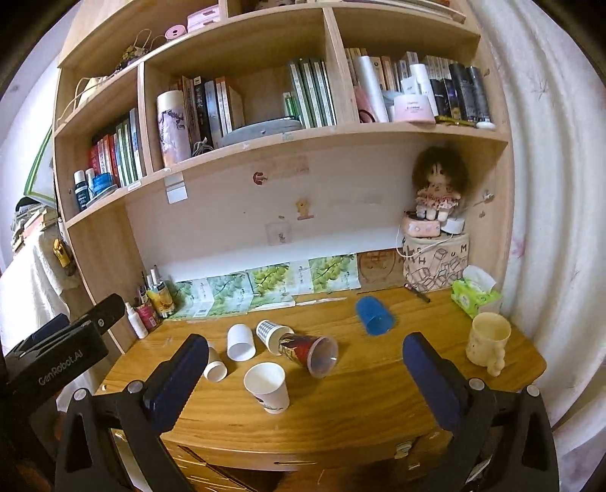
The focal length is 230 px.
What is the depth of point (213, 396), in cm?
41.5
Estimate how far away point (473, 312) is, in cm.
46.5
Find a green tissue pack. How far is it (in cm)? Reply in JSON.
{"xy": [474, 293], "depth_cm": 47.4}
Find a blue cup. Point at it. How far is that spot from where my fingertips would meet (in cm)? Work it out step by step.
Where the fingertips would meet: at (308, 331), depth ≈ 12.9 cm
Blue cup: at (375, 316), depth ≈ 51.0 cm
Forward = object depth - fingertip depth = 51.0 - 12.9 = 38.1 cm
Right of the fingertips ≈ 15.5 cm
Down from the fingertips ≈ 7.6 cm
Total distance = √(forward² + right² + down²) = √(38.1² + 15.5² + 7.6²) = 41.8 cm
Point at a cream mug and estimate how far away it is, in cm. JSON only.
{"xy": [488, 343], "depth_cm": 32.0}
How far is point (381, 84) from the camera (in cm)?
40.4
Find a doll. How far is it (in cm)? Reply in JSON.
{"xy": [438, 186], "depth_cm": 56.3}
